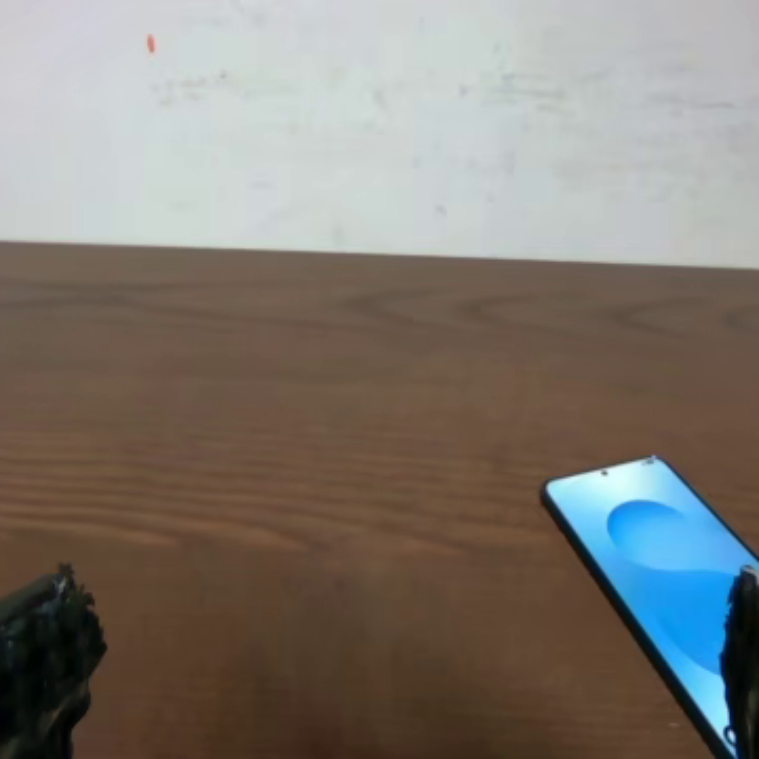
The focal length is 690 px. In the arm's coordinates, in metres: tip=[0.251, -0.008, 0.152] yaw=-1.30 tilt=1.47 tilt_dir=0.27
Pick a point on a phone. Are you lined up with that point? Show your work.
Phone: at (663, 555)
Where the gripper would land, going straight down: below the picture
Error right in the picture ≈ 0.119 m
Error up in the picture ≈ 0.163 m
Picture right, in the arm's axes = (cos(yaw), sin(yaw)) = (cos(-1.30), sin(-1.30)) = (0.267, -0.964)
Picture up, in the arm's axes = (-sin(yaw), cos(yaw)) = (0.964, 0.267)
Move = error right * picture right + error up * picture up = 0.119 * (0.267, -0.964) + 0.163 * (0.964, 0.267) = (0.189, -0.071) m
Goal = tip + move = (0.251, -0.008) + (0.189, -0.071) = (0.440, -0.079) m
Distance to move = sqrt(0.189^2 + (-0.071)^2) = 0.202 m
Lined up (within 0.02 m)? 0.202 >= 0.02, so no
